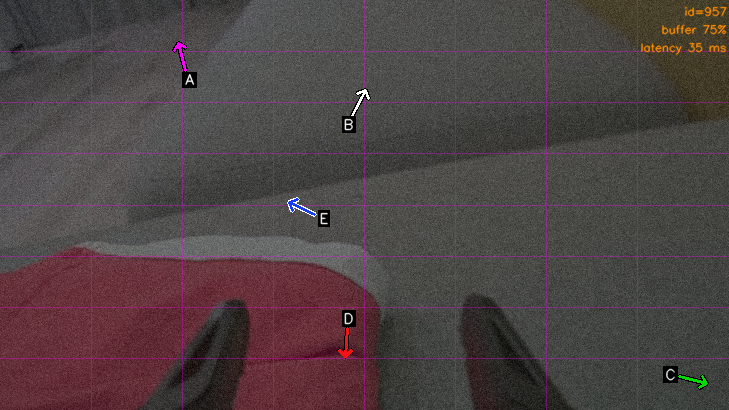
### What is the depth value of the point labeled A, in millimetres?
2685 mm or so.

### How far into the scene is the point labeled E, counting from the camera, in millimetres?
342 mm from the camera.

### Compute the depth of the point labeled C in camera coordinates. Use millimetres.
168 mm or so.

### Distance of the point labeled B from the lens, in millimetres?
Approximately 539 mm.

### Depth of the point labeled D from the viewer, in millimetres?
The point labeled D sits about 163 mm away.

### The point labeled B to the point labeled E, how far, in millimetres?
Somewhere around 230 mm.

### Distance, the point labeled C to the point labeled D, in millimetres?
My estimate is 117 mm.

